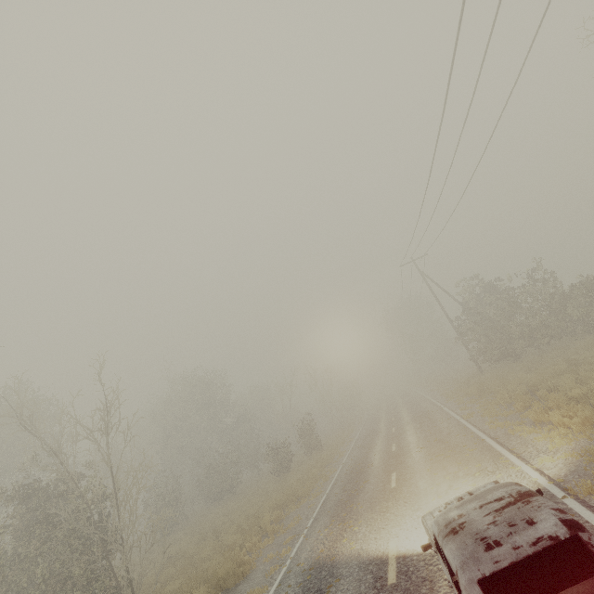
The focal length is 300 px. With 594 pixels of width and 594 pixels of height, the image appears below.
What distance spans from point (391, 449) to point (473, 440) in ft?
17.2

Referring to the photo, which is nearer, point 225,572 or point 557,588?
point 557,588

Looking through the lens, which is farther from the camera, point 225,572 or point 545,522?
point 225,572

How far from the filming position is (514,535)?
311 cm

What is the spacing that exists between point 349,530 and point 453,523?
6.46 metres

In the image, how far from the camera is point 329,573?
7.10 meters

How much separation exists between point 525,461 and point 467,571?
22.1ft

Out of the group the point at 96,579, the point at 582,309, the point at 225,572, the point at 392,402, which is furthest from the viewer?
the point at 392,402

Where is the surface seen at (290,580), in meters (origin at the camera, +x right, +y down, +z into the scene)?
(-0.16, 7.46, 7.81)

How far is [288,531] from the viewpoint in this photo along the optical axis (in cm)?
1220

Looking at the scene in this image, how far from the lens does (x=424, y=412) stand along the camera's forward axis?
21.0m

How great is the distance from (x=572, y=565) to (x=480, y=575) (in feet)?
4.95

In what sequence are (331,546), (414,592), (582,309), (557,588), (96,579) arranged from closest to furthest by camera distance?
(557,588) < (414,592) < (331,546) < (96,579) < (582,309)

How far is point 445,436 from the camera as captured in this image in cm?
1308

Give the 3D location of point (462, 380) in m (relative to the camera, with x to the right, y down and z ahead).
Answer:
(13.91, 6.97, 24.94)

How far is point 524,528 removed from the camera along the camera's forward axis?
123 inches

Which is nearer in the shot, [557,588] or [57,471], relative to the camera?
[557,588]

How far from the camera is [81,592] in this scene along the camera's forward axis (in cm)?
1168

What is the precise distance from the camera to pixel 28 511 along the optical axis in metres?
13.0

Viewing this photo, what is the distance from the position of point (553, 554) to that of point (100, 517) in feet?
56.2

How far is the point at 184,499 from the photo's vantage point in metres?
28.2

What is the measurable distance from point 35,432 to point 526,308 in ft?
94.4
